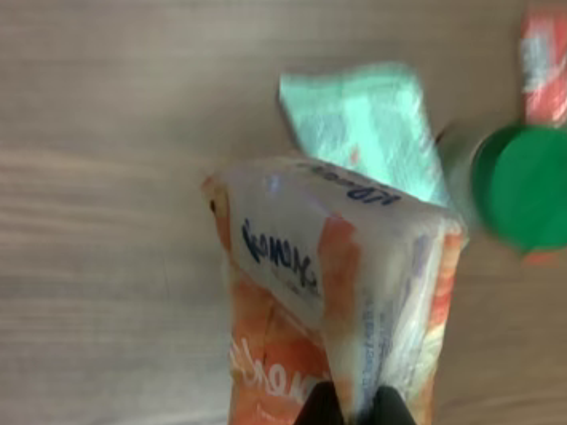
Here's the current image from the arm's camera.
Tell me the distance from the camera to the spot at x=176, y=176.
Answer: I'd say 31.0 cm.
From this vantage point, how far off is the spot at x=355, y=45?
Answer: About 30.4 cm.
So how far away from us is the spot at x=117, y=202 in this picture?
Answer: The spot at x=117, y=202 sits about 31.0 cm away.
